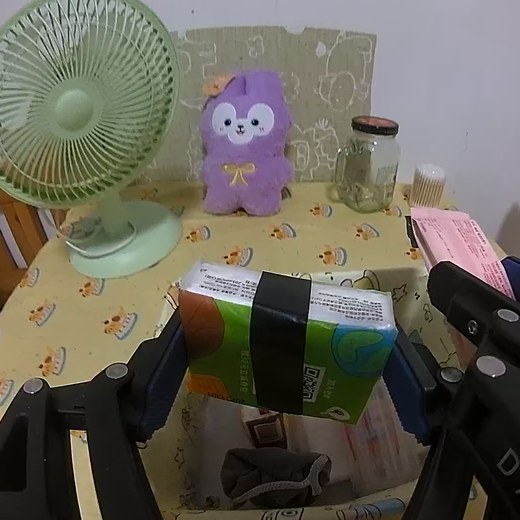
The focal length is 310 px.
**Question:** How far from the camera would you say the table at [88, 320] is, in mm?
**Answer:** 279 mm

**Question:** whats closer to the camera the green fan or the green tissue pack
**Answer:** The green tissue pack

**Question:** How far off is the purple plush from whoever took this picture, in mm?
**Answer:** 422 mm

